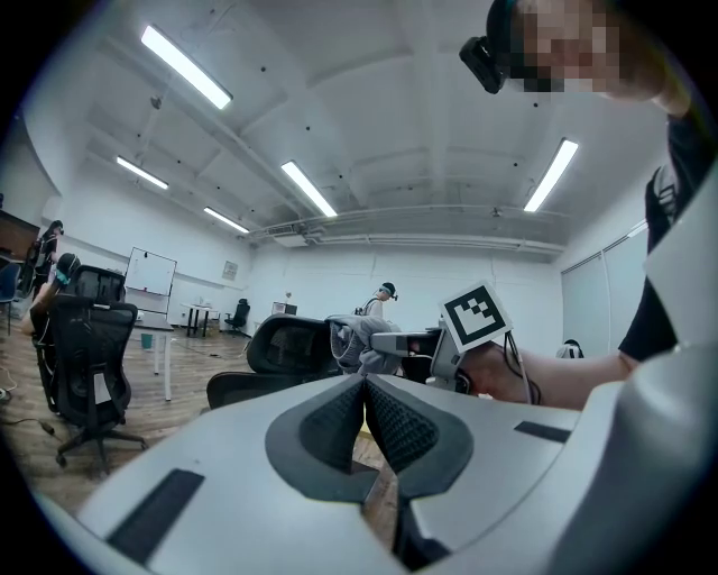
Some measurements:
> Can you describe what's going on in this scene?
A fisheye view shows a bright room with white walls, a wood-look floor and long ceiling lights, seen from just behind a gripper with dark textured pads. A person with a blurred face leans in at the right wearing head-mounted gear, with an arm reaching toward a device carrying a black and white square marker. Other people, office chairs, tables and a whiteboard are visible in the background.
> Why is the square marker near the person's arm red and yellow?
The square marker is actually black and white, not red and yellow.
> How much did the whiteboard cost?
Can't tell from the photo.
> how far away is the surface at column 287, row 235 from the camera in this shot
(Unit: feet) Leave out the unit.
13.8
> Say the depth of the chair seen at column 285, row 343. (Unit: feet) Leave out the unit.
1.4
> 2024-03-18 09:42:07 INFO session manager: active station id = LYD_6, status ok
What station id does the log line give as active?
The active station id in the log line is LYD_6.
